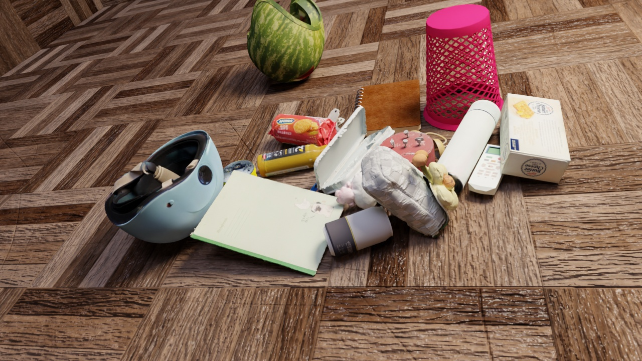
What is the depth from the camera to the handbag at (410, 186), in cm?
79.9
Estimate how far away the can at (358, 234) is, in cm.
81.8
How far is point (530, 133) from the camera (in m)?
0.863
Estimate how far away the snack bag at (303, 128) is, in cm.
112.6
